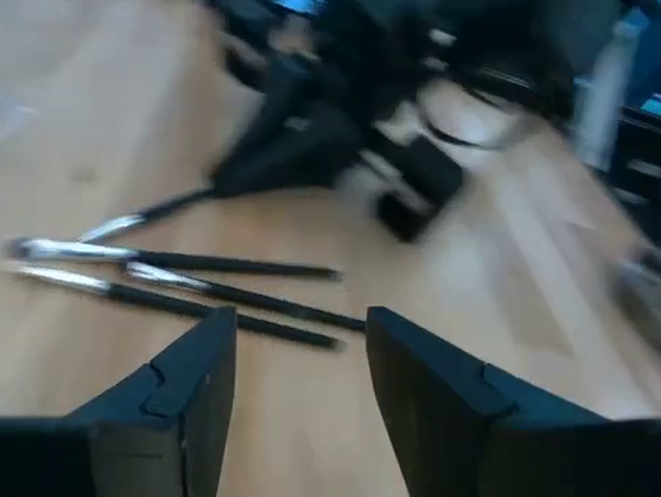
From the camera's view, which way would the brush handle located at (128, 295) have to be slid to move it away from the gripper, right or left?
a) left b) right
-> a
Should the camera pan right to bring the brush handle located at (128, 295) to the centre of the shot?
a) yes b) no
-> b
